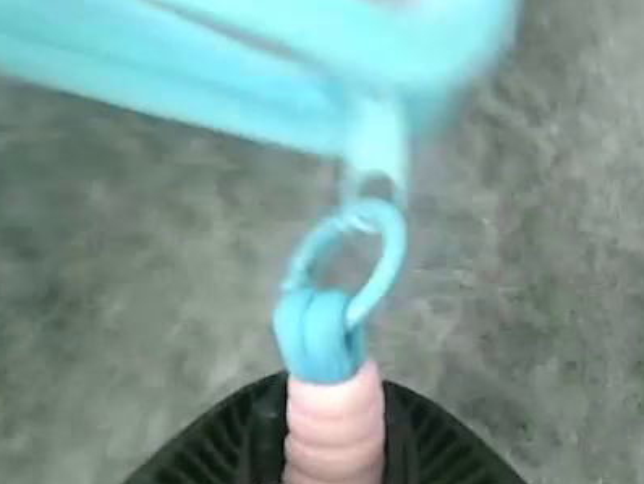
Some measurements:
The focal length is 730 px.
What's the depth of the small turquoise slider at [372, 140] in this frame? I'd estimate 122 mm.
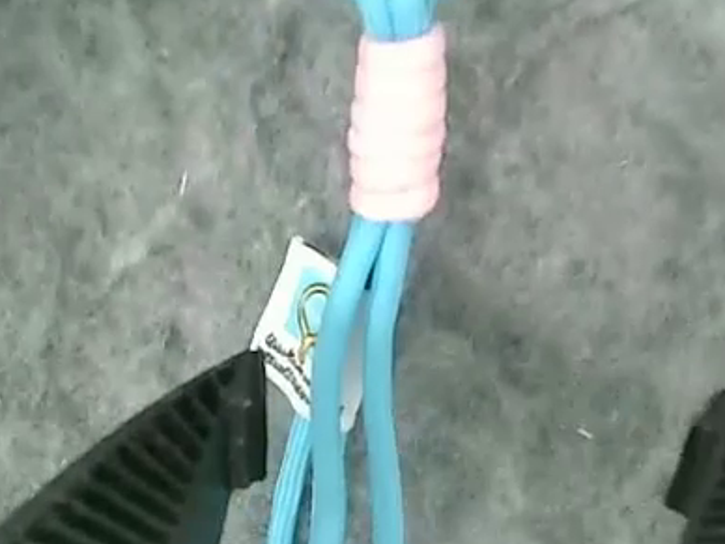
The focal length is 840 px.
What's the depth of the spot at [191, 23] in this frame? I'd estimate 162 mm.
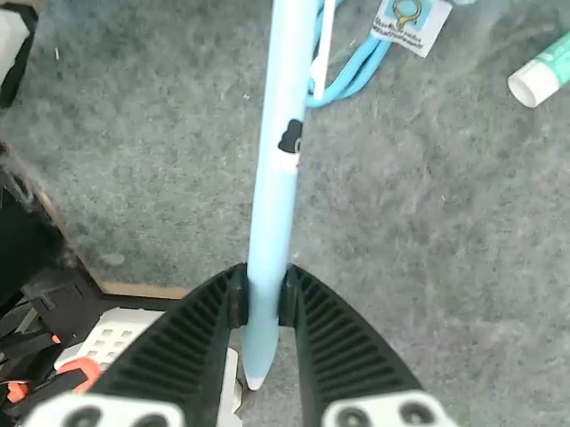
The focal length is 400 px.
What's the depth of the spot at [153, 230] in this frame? I'd estimate 224 mm.
